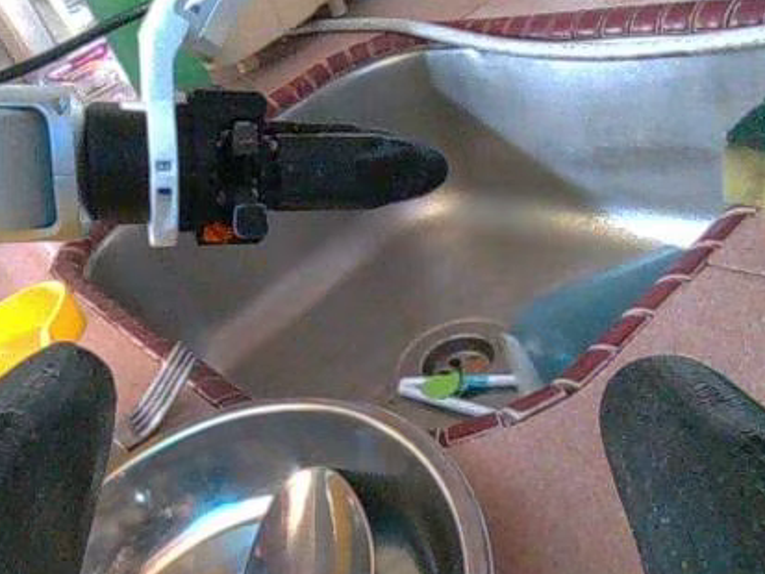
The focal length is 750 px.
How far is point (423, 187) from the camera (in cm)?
29.9
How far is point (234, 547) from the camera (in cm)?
22.8
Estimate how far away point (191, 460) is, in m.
0.236
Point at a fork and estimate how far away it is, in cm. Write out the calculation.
Location: (141, 423)
Edge pixels: (122, 447), (190, 352)
Size in pixels = √((190 - 122)² + (447 - 352)²) = 117 px
Physical size ≈ 4.9 cm
Distance from the camera = focal length · physical size / size in pixels = 750 · 4.9 / 117 = 31.4 cm
